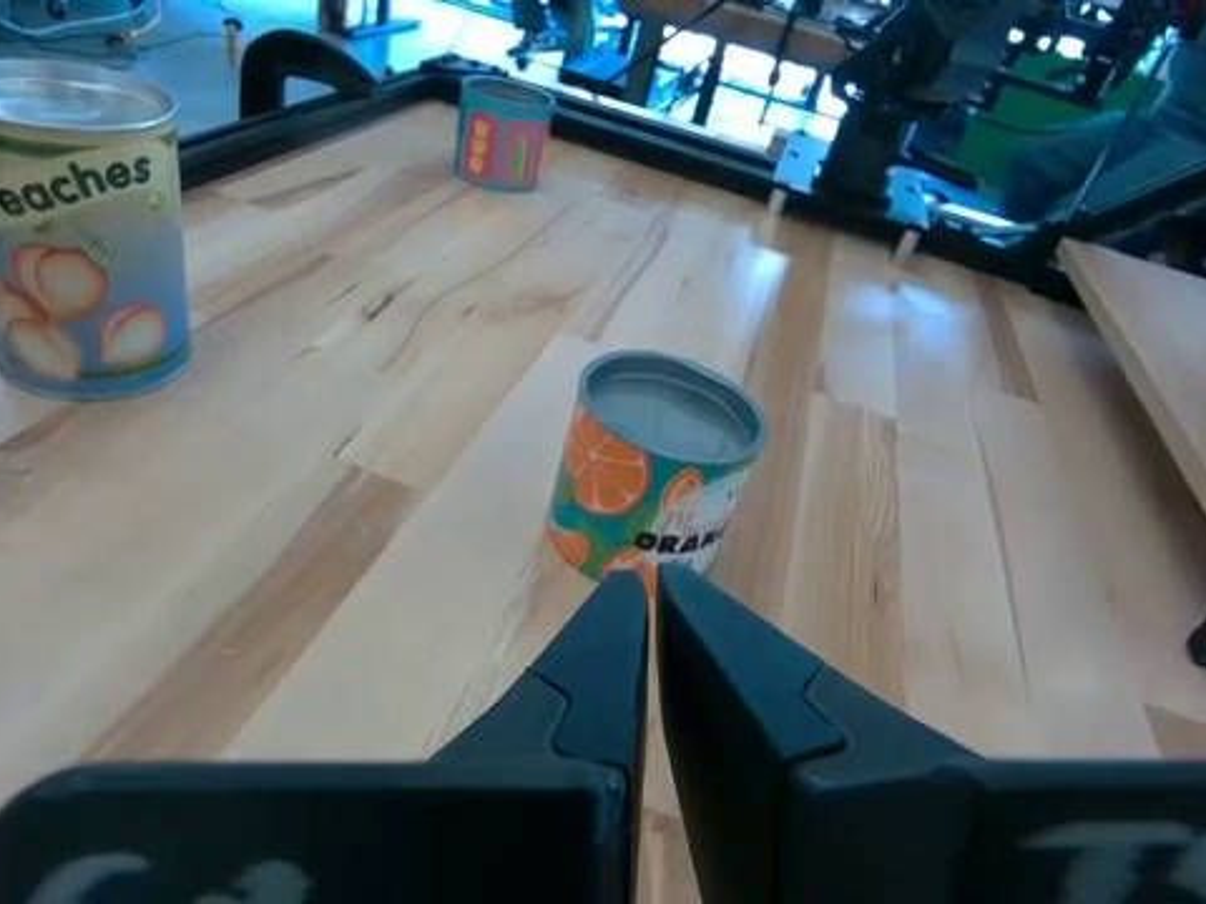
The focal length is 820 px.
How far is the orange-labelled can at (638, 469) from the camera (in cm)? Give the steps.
True span ~ 5.8 cm
Opposite edges: (564, 451), (740, 494)
Span in pixels = sqrt((740 - 564)**2 + (494 - 451)**2) = 181 px
Distance = focal length * true span / span in pixels = 820 * 5.8 / 181 = 26.3 cm
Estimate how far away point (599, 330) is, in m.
0.428
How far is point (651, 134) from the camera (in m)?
0.695
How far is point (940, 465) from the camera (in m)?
0.393
